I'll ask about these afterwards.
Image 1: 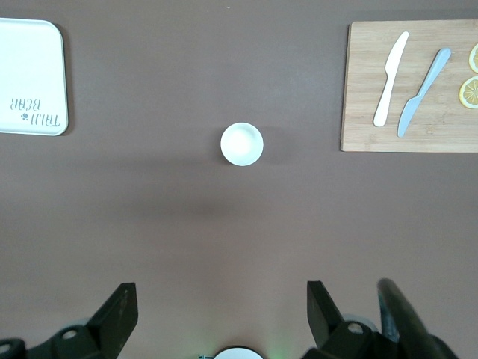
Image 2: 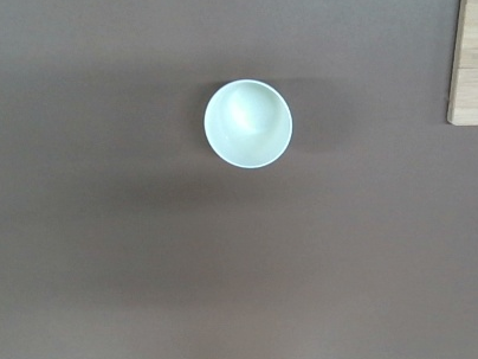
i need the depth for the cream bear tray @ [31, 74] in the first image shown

58.2 cm

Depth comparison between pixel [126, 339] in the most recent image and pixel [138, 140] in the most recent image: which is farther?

pixel [126, 339] in the most recent image

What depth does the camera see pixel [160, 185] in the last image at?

51.4 cm

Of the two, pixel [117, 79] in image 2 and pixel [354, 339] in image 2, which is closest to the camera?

pixel [117, 79] in image 2

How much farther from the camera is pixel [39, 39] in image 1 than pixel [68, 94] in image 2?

7.4 cm

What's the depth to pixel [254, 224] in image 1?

63.2 cm

